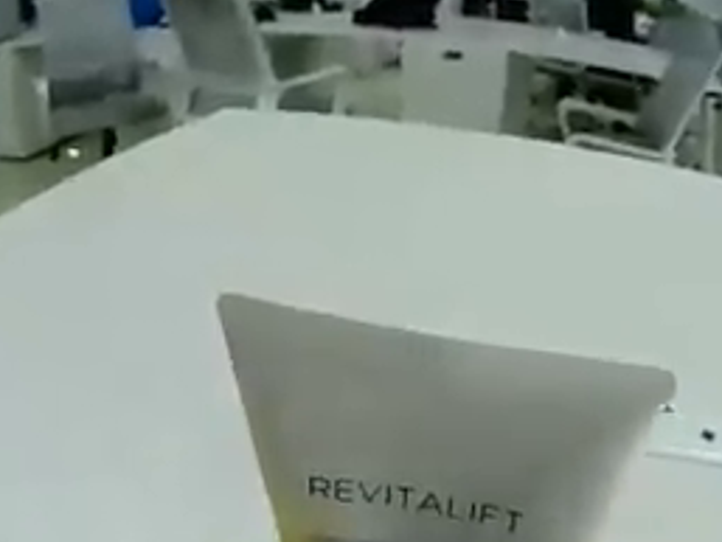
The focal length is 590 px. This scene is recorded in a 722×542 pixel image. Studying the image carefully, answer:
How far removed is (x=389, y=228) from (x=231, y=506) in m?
0.34

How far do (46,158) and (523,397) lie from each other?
344.9 centimetres

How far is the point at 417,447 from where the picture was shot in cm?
7.5

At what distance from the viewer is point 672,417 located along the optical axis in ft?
1.06

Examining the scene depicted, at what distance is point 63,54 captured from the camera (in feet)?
7.23

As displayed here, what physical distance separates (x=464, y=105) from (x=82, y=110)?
4.994ft

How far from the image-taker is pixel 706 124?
2085mm

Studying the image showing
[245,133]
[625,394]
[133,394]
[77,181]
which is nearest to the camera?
[625,394]

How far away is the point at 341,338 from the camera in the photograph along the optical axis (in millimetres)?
74

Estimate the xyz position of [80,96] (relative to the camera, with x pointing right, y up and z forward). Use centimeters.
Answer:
(-118.7, 73.1, 222.9)

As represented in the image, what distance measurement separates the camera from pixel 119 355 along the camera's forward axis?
37.9cm

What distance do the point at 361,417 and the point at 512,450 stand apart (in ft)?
0.07

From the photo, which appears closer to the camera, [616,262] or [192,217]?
[616,262]

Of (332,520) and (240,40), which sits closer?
(332,520)

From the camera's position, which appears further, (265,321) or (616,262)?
(616,262)

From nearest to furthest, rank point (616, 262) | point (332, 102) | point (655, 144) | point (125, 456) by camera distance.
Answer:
point (125, 456)
point (616, 262)
point (655, 144)
point (332, 102)

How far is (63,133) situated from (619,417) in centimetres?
244.1

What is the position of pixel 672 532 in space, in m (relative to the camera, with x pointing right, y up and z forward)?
(0.153, -0.130, 0.246)

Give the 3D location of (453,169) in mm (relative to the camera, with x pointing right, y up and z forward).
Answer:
(111, 123, 711)

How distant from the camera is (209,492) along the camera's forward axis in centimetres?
27.9

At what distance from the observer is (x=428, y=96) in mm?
2062

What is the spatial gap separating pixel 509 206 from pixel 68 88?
2226 mm

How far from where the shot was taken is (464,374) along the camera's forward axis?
0.07 m
